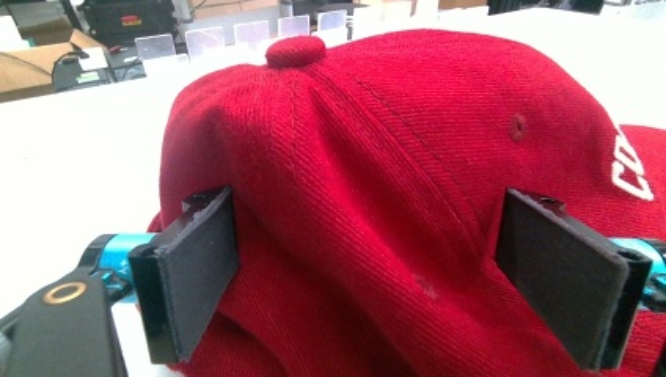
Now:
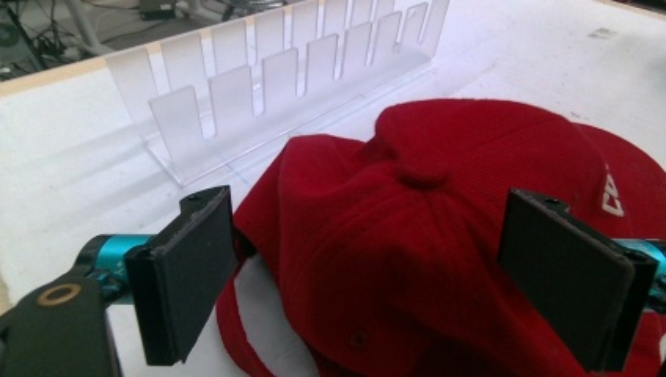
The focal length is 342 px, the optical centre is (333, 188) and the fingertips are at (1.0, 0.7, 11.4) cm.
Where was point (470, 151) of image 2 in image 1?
[369, 51]
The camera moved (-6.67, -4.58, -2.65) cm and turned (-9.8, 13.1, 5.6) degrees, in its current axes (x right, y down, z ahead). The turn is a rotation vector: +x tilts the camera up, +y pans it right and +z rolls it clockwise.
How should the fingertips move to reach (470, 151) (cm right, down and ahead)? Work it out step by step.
In image 1: (369, 51)
Lens distortion: small
Without the rotation = (369, 51) rotated by (9.8, -13.1, -5.6) degrees = (272, -23)
Parallax in x = 272 - 470 = -198 px
Pixels from centre = 272 - 333 = -61 px
Depth = (focal length * move right - pixels from centre * move ahead) / parallax = (342 * (-6.67) - (-61) * (-2.65)) / (-198) = (-2281.14 - 161.65) / (-198) = -2442.79 / (-198) = 12.3 cm
Right of the camera = (x - centre x) * depth / focal length = (470 - 333) * 12.3 / 342 = 4.9 cm
Down from the camera = (y - centre y) * depth / focal length = (151 - 188) * 12.3 / 342 = -1.3 cm
Offset = (right, down, depth) - fingertips = (4.9, -1.3, 12.3) - (1.0, 0.7, 11.4) = (3.9, -2.0, 0.9) cm
Between the fingers? no
